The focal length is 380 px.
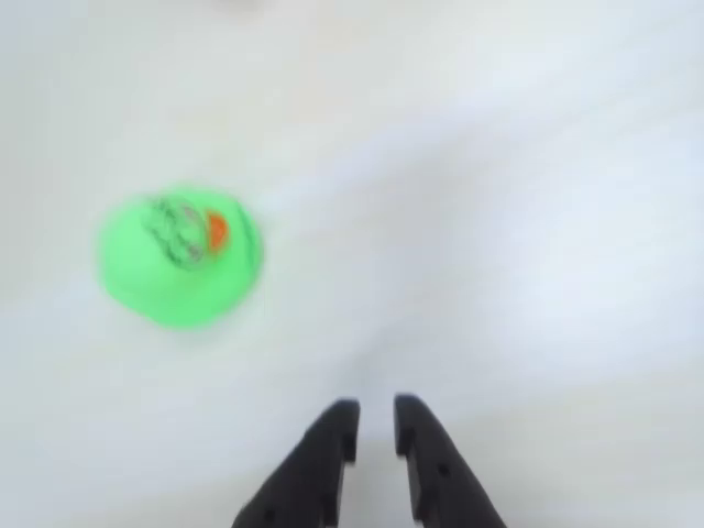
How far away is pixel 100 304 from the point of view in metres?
0.196

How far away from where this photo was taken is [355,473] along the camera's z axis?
140 millimetres

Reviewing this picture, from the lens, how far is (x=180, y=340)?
176 mm

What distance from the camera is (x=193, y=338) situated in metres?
0.175

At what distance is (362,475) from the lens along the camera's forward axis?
13.9 cm

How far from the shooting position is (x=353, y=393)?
146 mm

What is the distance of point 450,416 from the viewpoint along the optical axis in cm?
13.4
